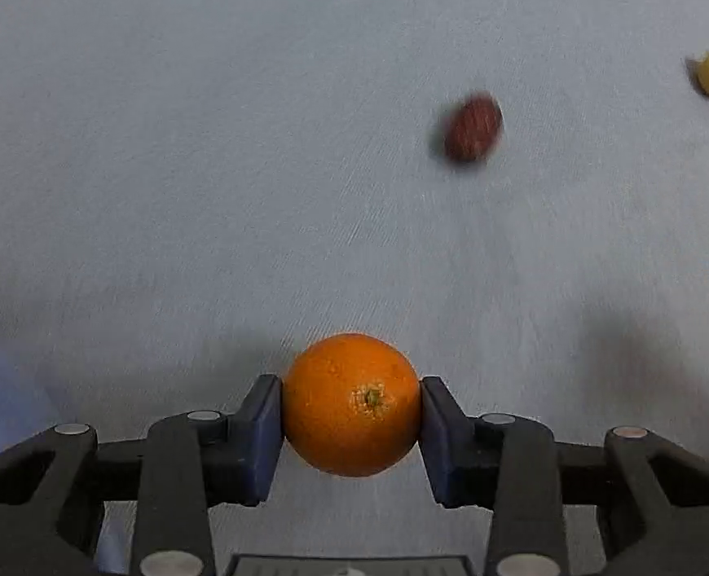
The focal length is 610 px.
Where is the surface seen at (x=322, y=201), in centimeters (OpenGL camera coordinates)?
(-1.2, 3.3, -23.0)

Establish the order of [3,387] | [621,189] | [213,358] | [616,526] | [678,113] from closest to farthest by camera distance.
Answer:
[616,526] < [3,387] < [213,358] < [621,189] < [678,113]

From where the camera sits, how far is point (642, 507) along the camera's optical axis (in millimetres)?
71

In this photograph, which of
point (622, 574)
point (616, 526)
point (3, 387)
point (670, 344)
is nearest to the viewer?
point (622, 574)

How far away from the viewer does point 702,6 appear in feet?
1.00

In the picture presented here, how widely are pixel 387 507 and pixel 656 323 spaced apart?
131 millimetres

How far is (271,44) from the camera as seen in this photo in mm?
254

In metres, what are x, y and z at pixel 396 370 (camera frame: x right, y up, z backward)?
(0.010, -0.019, -0.139)

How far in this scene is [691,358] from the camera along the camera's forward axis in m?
0.22

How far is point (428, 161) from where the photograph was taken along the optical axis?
24.1cm

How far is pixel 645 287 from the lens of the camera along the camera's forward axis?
23.3 centimetres

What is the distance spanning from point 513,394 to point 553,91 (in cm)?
14.5

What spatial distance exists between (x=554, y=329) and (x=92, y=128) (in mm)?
203

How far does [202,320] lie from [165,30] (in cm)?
14.1

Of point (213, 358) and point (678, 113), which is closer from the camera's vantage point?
point (213, 358)

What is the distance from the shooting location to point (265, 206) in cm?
22.7

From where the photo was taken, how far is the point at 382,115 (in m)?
0.25

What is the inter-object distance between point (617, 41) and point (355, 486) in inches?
10.08

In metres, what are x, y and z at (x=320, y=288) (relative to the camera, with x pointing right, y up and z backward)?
(-0.012, 0.000, -0.218)

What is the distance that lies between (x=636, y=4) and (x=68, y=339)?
1.102 ft

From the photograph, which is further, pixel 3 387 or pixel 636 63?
pixel 636 63

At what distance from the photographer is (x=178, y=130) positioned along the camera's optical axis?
0.768ft
